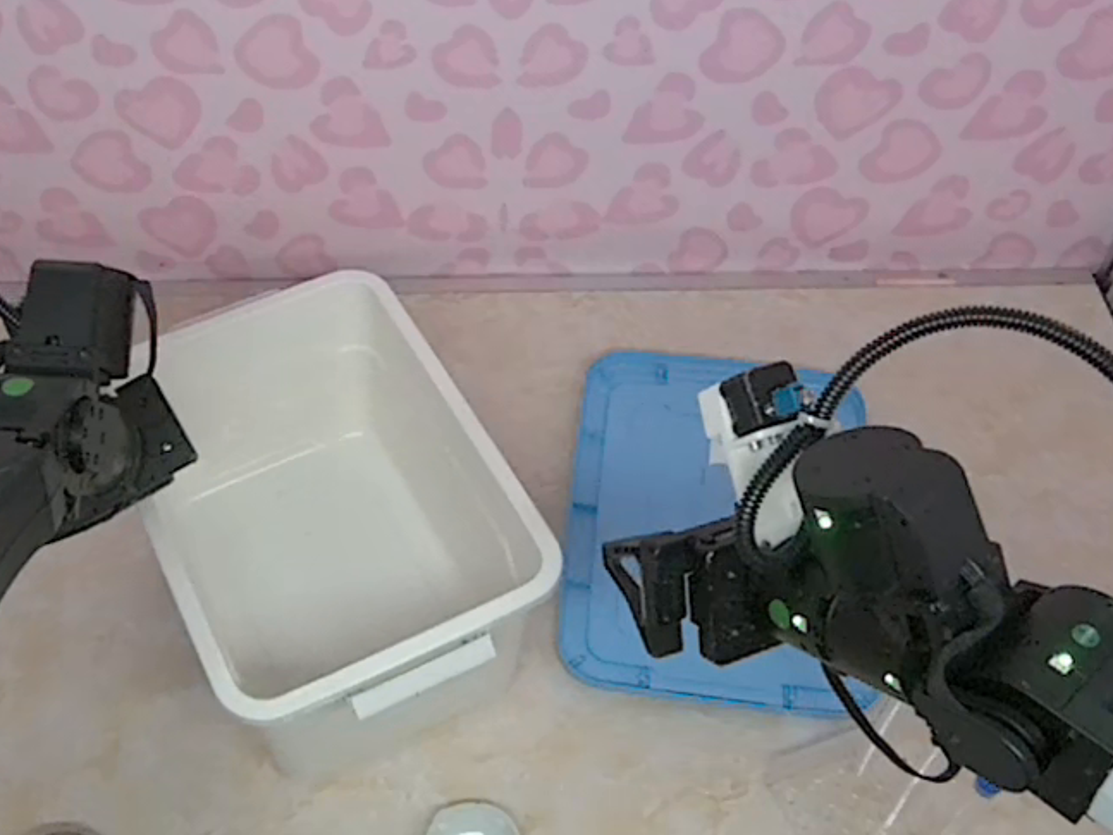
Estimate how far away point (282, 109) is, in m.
1.118
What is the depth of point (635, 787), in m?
0.921
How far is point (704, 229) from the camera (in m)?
1.229
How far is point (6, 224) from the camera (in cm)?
121.5
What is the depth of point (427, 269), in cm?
125.8
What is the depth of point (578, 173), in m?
1.171
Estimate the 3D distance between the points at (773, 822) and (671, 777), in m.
0.075
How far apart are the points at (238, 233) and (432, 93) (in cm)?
24.3
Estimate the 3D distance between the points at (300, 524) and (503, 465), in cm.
24.4
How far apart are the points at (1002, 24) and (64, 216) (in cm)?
83.8
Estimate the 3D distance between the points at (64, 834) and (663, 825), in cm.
41.4
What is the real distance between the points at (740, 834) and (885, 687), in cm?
36.0
